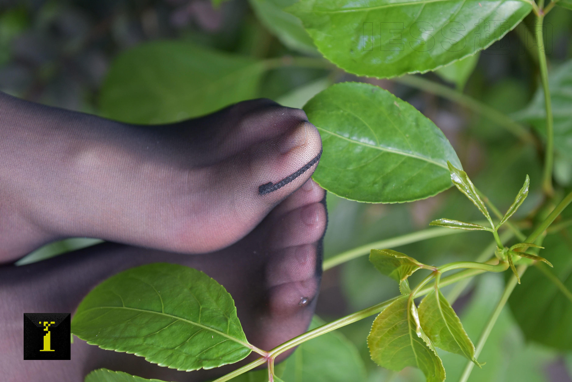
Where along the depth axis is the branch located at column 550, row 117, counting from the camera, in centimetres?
about 28.2 centimetres
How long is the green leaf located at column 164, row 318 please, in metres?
about 0.072 metres
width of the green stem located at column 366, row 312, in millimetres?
about 3 millimetres
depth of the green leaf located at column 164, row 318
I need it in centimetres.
about 22.3 centimetres
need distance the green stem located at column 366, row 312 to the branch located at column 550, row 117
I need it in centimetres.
about 15.7 centimetres
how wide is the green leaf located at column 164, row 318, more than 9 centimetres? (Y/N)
N
